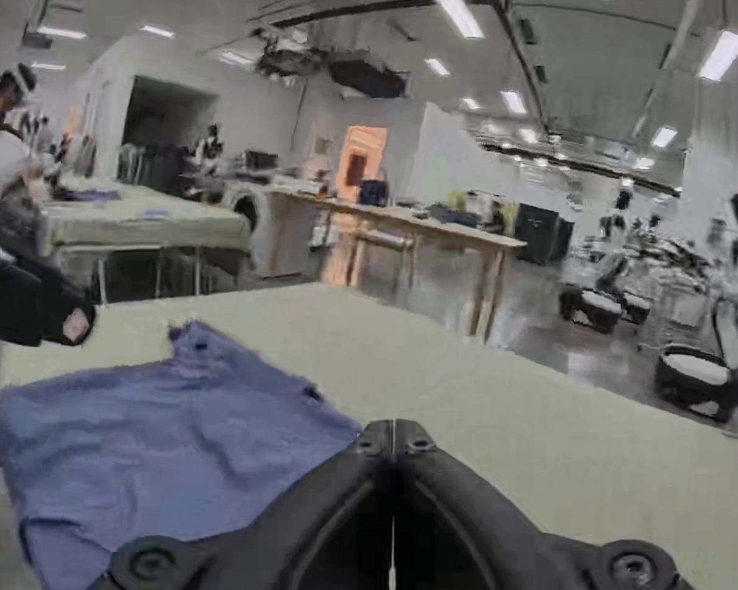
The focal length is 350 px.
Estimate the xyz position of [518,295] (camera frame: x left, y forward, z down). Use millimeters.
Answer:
(-1908, 4187, 18)

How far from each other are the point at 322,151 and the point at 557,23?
5.768 m

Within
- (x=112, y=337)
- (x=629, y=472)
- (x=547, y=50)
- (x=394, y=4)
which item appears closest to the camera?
(x=629, y=472)

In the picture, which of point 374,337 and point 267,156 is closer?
point 374,337

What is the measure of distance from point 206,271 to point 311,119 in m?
6.261

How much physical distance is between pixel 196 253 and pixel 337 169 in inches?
254.29

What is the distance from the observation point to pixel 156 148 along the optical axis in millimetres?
5379

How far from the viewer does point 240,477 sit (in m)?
0.405

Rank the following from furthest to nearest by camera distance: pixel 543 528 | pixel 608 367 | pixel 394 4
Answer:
pixel 394 4 → pixel 608 367 → pixel 543 528

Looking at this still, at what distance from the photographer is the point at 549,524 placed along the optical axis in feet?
1.271

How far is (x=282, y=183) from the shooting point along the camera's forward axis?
2.534m

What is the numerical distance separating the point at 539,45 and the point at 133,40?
314.80 inches

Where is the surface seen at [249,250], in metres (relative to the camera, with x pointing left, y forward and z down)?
(0.739, 2.066, -0.268)

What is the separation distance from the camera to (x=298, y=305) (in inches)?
43.24

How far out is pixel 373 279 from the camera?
358.6 cm

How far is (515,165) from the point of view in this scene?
7.425 meters

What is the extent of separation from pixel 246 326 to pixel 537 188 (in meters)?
8.035

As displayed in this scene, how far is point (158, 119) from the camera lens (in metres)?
5.329

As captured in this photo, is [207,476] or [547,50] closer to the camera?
[207,476]

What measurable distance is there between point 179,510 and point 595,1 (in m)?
7.171

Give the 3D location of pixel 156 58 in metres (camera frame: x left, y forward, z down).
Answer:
(3.969, 4.610, -4.177)

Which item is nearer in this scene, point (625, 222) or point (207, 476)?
point (207, 476)

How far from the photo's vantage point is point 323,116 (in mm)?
7282
